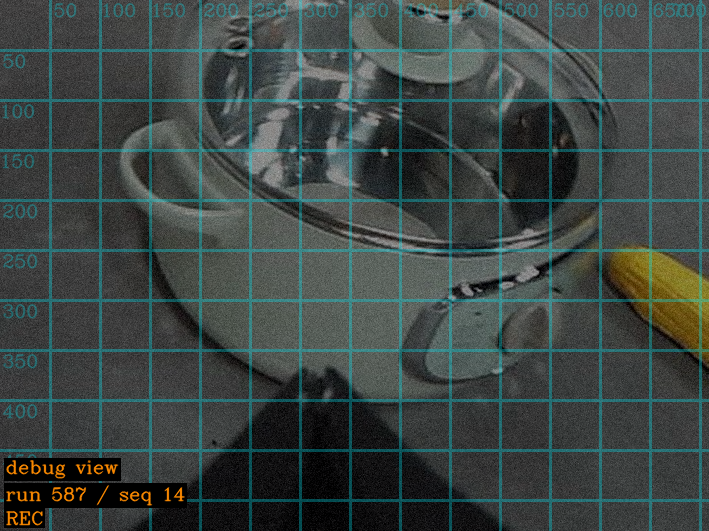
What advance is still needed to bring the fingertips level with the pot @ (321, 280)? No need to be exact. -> Around 10 inches
